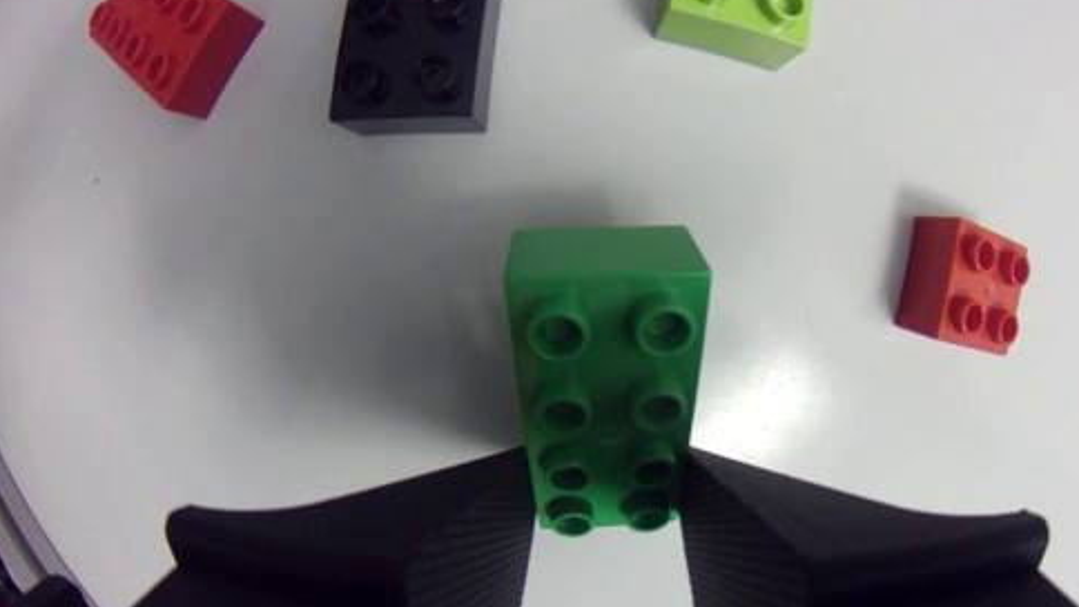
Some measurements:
Give me the width of the long brick @ (607, 373), please. Answer: Around 3.1 cm, I'd say.
Which is at less depth: the black brick @ (418, 32) or the small red brick @ (964, 284)? Answer: The black brick sits closer.
How far does the camera sit from the long brick @ (607, 373)? Answer: Estimated at 8.2 cm.
distance from the black brick @ (418, 32) to the small red brick @ (964, 284)? Answer: Around 13.7 cm, point to point.
